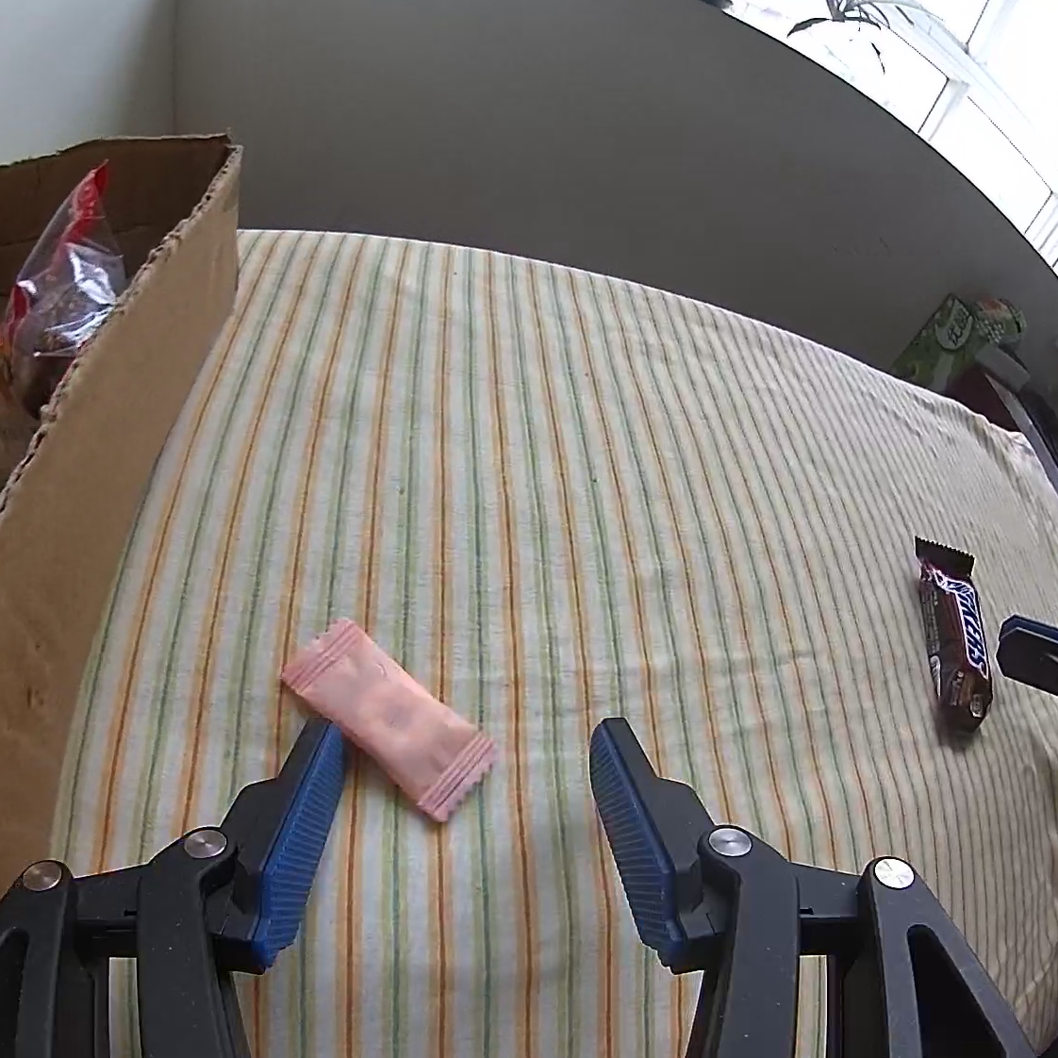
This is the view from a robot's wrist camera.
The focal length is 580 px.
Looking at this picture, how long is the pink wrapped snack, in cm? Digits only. 4.9
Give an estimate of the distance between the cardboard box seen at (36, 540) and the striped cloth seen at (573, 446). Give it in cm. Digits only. 15.4
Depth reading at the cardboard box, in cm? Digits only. 7.6
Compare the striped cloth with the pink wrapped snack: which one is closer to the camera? pink wrapped snack
